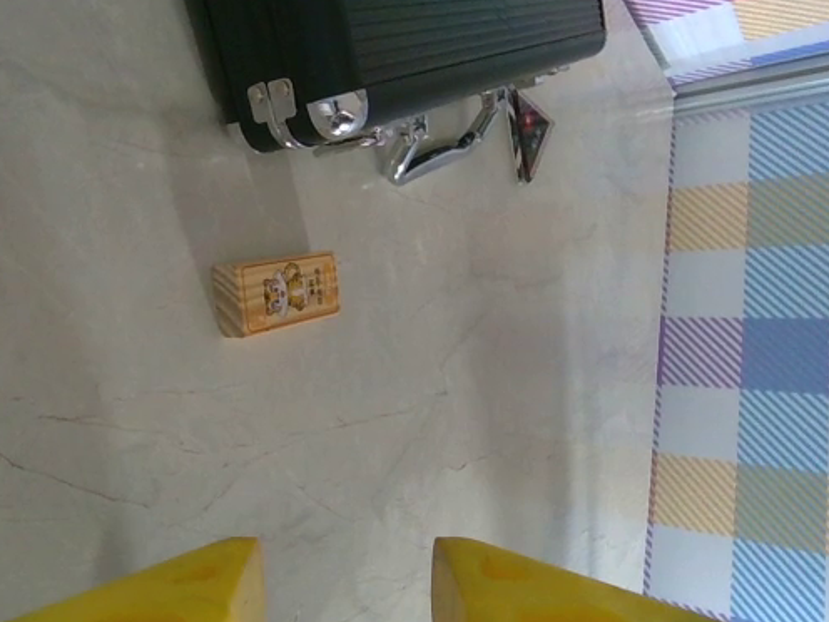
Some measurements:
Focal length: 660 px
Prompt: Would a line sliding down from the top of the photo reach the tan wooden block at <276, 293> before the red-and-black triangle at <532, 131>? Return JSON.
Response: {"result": "no"}

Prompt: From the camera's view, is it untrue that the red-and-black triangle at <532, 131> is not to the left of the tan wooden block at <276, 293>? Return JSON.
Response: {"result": "no"}

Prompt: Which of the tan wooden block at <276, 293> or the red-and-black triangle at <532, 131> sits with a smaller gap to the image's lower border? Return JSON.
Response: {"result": "the tan wooden block"}

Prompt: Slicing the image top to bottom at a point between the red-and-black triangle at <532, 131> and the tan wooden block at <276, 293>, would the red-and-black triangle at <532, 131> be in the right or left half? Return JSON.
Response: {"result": "right"}

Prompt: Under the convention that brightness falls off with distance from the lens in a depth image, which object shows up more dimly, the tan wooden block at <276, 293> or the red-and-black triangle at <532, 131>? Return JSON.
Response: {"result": "the red-and-black triangle"}

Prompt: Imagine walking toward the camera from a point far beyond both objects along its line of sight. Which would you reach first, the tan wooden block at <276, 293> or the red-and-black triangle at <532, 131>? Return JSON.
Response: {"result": "the red-and-black triangle"}

